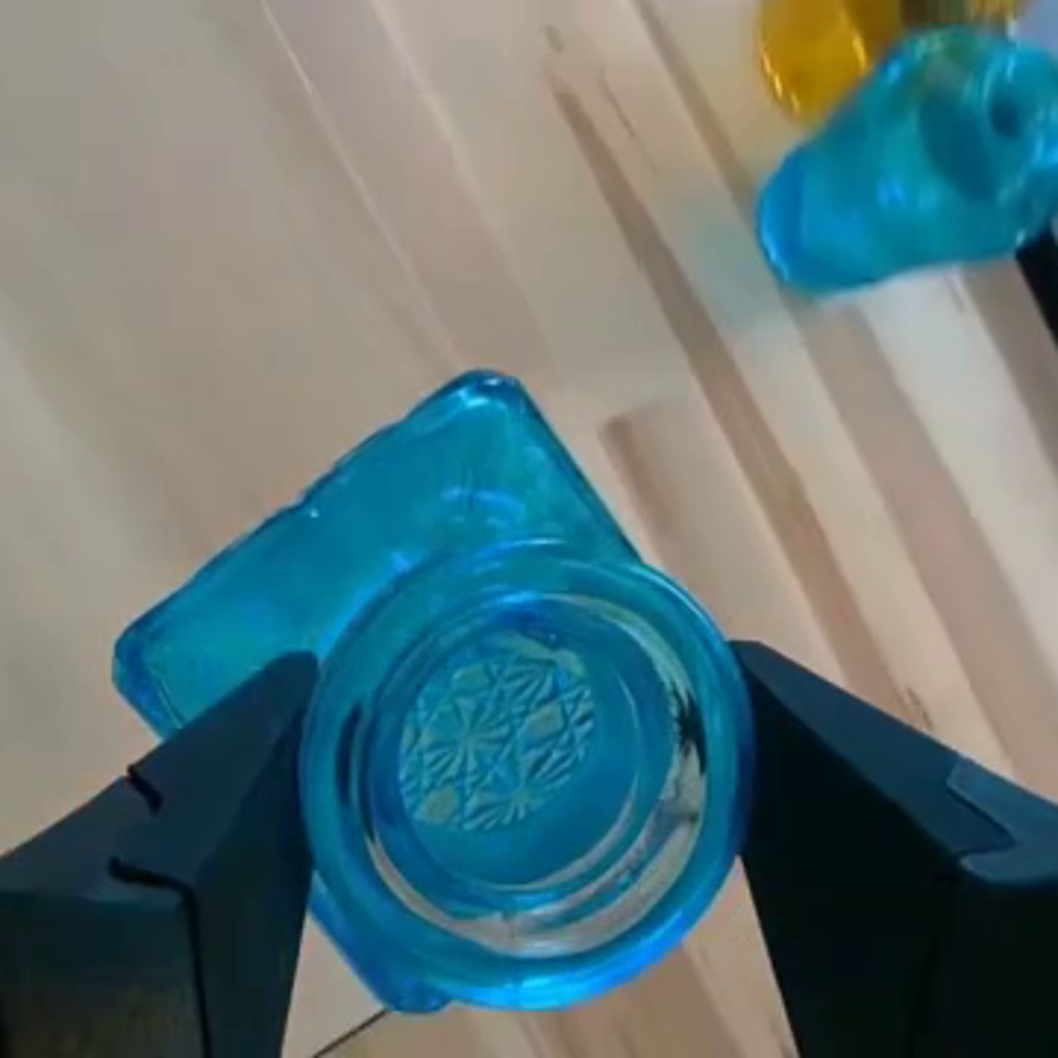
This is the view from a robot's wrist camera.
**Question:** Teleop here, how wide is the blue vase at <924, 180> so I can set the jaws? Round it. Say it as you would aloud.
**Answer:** Six centimetres

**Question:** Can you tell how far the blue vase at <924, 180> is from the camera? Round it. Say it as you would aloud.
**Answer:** Twenty-seven centimetres

